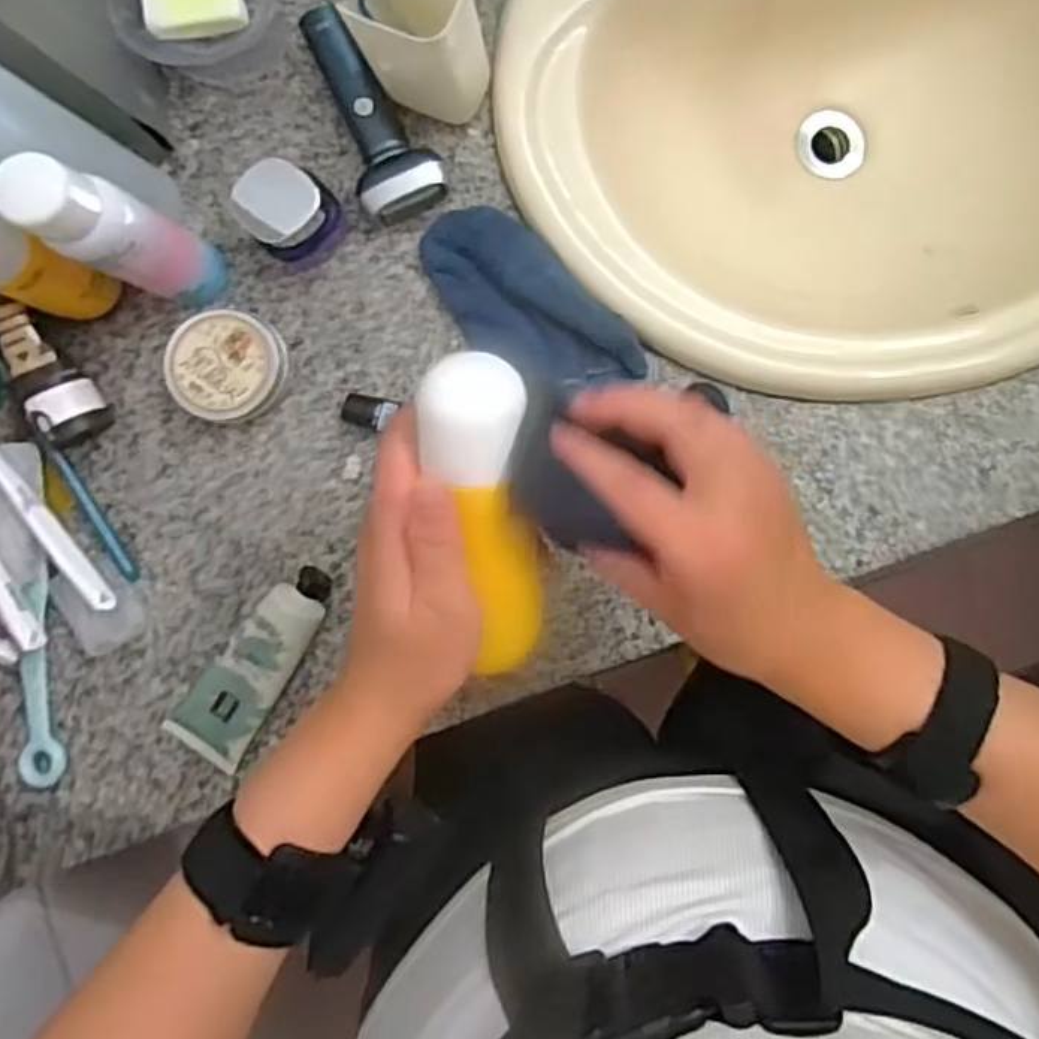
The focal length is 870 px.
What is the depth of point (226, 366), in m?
0.529
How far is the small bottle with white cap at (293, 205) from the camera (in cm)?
54.9
